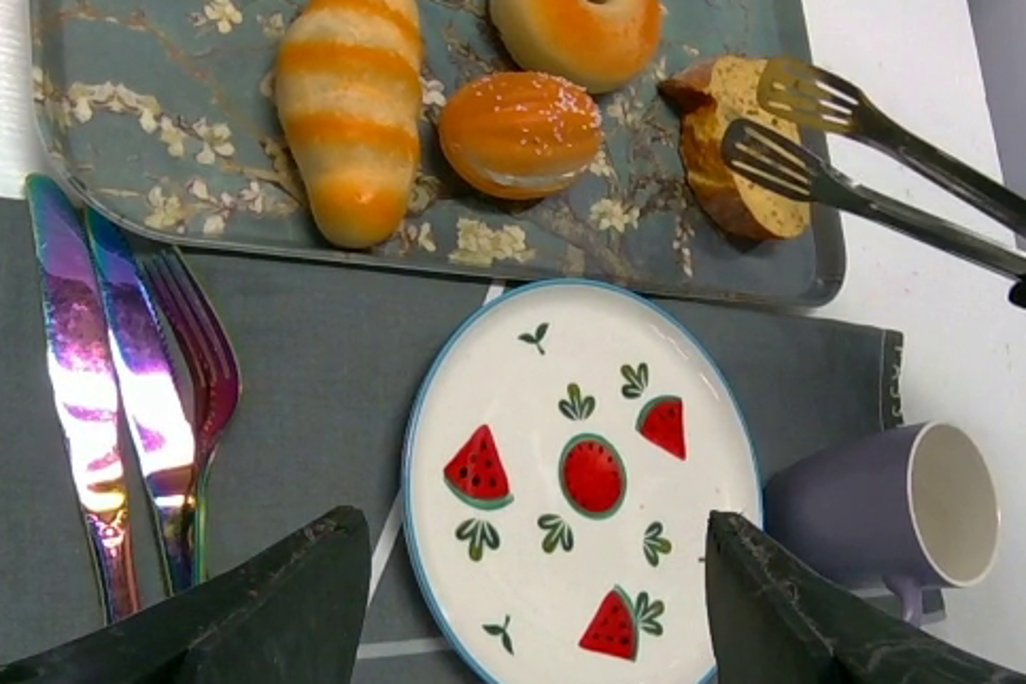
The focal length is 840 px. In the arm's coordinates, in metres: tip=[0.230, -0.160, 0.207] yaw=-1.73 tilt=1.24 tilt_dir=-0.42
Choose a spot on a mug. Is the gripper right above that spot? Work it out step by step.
Mug: pixel (893, 510)
Where the gripper would land: (227, 593)
Gap right in the picture: about 0.270 m
Gap up in the picture: about 0.046 m
Picture right, in the arm's axes = (cos(yaw), sin(yaw)) = (cos(-1.73), sin(-1.73)) = (-0.159, -0.987)
Picture up, in the arm's axes = (-sin(yaw), cos(yaw)) = (0.987, -0.159)
Move = gap right * picture right + gap up * picture up = 0.270 * (-0.159, -0.987) + 0.046 * (0.987, -0.159) = (0.002, -0.274) m
Goal = tip + move = (0.230, -0.160) + (0.002, -0.274) = (0.232, -0.434) m
Length of the move = sqrt(0.002^2 + (-0.274)^2) = 0.274 m
Lined up (within 0.02 m)? 0.274 >= 0.02, so no
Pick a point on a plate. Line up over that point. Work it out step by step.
Plate: pixel (576, 438)
Where the gripper would land: (227, 593)
Gap right in the picture: about 0.150 m
Gap up in the picture: about 0.080 m
Picture right, in the arm's axes = (cos(yaw), sin(yaw)) = (cos(-1.73), sin(-1.73)) = (-0.159, -0.987)
Picture up, in the arm's axes = (-sin(yaw), cos(yaw)) = (0.987, -0.159)
Move = gap right * picture right + gap up * picture up = 0.150 * (-0.159, -0.987) + 0.080 * (0.987, -0.159) = (0.055, -0.161) m
Goal = tip + move = (0.230, -0.160) + (0.055, -0.161) = (0.285, -0.321) m
Length of the move = sqrt(0.055^2 + (-0.161)^2) = 0.170 m
Lined up before moving (within 0.02 m)? 0.170 >= 0.02, so no
